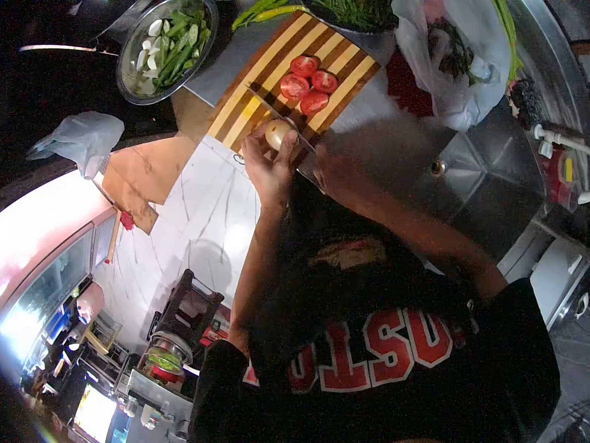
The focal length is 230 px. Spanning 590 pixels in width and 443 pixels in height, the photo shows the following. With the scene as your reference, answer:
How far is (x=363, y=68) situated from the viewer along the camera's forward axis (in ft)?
1.085

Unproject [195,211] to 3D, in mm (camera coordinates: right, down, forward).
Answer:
(-628, -63, 1323)

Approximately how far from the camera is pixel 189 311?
1427 millimetres

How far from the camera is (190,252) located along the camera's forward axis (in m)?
1.432

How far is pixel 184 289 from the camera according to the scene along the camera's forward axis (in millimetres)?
1403

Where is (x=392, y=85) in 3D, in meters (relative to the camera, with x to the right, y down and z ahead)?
(0.181, -0.267, 0.354)

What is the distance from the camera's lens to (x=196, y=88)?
36.1cm

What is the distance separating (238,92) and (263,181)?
188 mm

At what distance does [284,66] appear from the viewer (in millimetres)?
334

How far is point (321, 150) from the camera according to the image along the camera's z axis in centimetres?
35.0

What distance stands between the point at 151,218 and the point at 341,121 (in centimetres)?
144.2

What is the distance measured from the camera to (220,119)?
0.379 metres

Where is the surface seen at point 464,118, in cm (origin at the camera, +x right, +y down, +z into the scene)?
(30.4, -19.2, 29.5)

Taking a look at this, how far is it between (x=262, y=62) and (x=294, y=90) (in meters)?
0.090

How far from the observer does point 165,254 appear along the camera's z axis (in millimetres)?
1441
